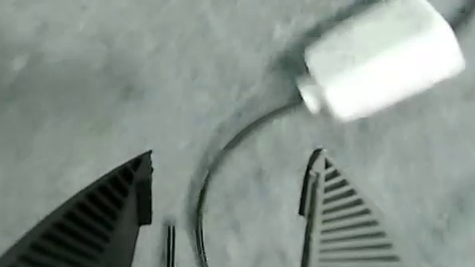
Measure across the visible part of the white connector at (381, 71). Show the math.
Real size ≈ 3.8 cm
Edges: (354, 17), (396, 101)
Size in the image = √((396 - 354)² + (101 - 17)²) = 94 px
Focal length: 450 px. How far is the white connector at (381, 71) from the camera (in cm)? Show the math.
Depth = focal length × real size / size in the image = 450 × 3.8 / 94 = 18.2 cm
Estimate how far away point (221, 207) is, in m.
0.213
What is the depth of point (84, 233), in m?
0.097
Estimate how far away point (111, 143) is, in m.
0.221
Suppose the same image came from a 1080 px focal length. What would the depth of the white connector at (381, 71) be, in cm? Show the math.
Depth = focal length × real size / size in the image = 1080 × 3.8 / 94 = 43.7 cm
